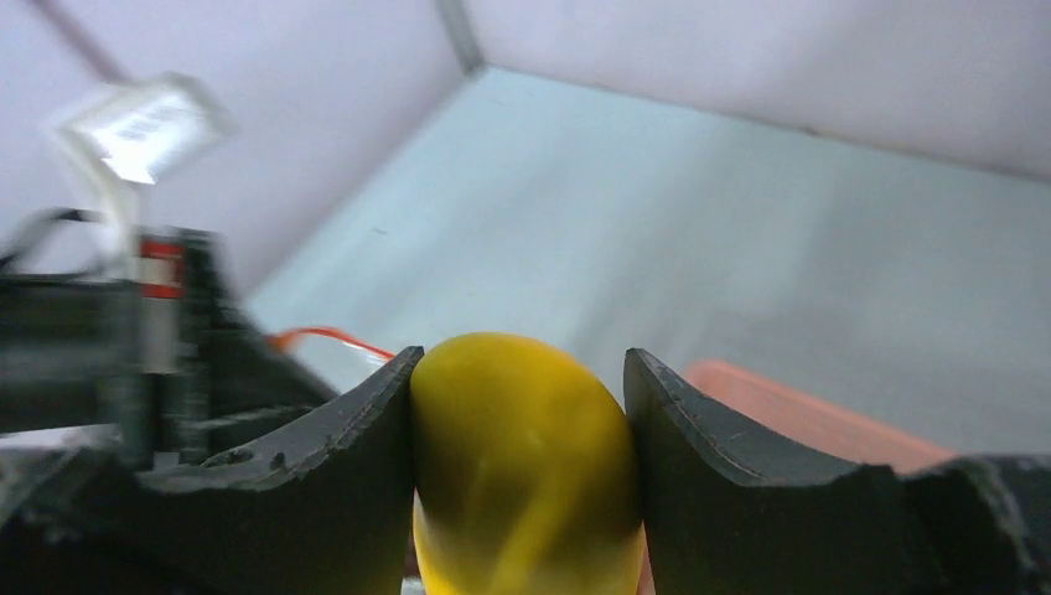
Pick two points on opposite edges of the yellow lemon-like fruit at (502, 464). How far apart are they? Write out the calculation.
Physical size ≈ 4.8 cm
Edges: (414, 466), (636, 462)
Size in the image = √((636 − 414)² + (466 − 462)²) = 222 px
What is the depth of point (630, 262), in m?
0.560
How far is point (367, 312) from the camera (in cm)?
62.2
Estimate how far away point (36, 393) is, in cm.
18.7
